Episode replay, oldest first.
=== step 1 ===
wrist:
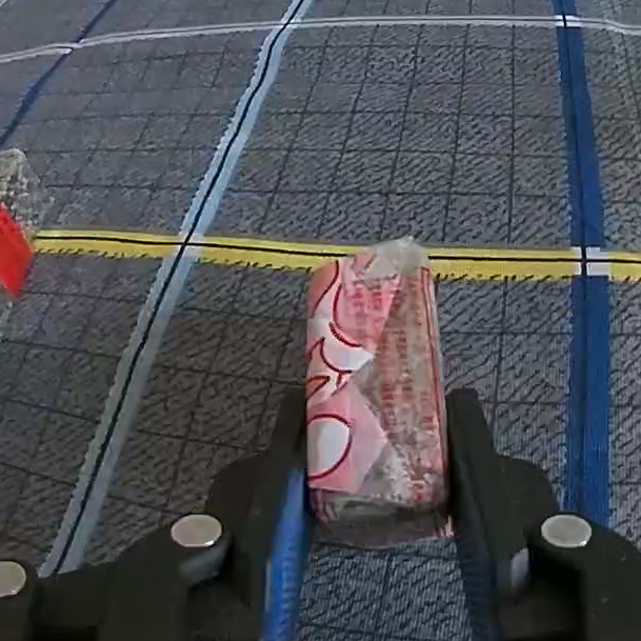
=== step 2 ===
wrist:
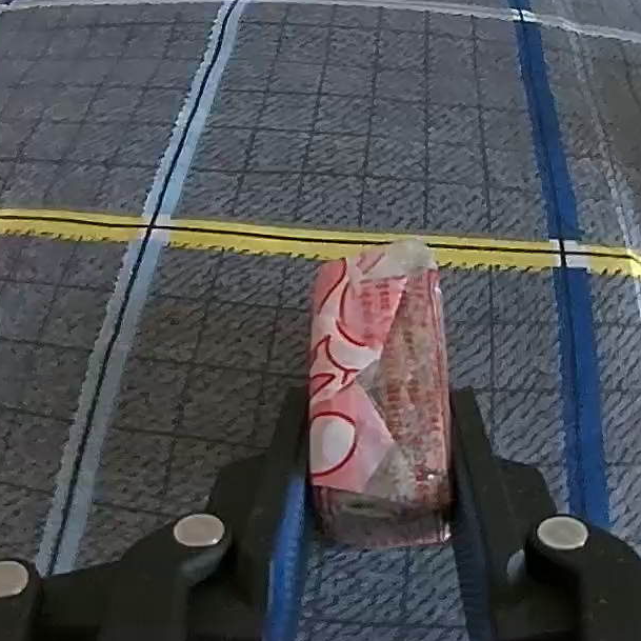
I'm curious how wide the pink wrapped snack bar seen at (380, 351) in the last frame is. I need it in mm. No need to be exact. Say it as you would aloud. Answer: Twenty-three millimetres.
